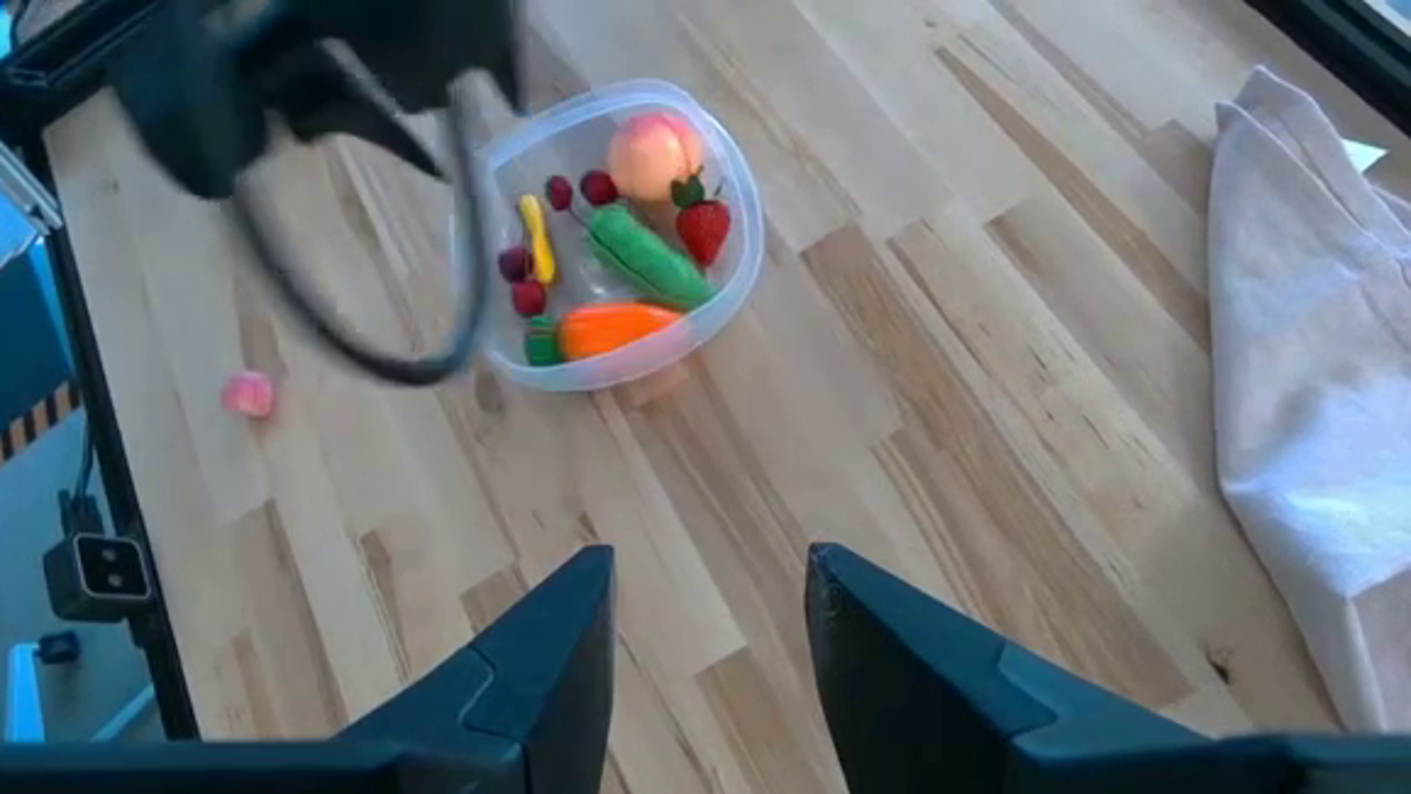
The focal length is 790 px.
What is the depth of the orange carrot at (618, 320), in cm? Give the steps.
Real size ≈ 5.9 cm
Edge pixels: (559, 340), (658, 307)
Apparent size = √((658 − 559)² + (340 − 307)²) = 104 px
Distance = focal length × real size / apparent size = 790 × 5.9 / 104 = 44.8 cm
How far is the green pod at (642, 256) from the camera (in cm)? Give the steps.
Real size ≈ 8.0 cm
Edge pixels: (593, 215), (699, 305)
Apparent size = √((699 − 593)² + (305 − 215)²) = 139 px
Distance = focal length × real size / apparent size = 790 × 8.0 / 139 = 45.5 cm
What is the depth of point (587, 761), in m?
0.083
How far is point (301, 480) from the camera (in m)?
0.503
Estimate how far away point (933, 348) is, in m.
0.427
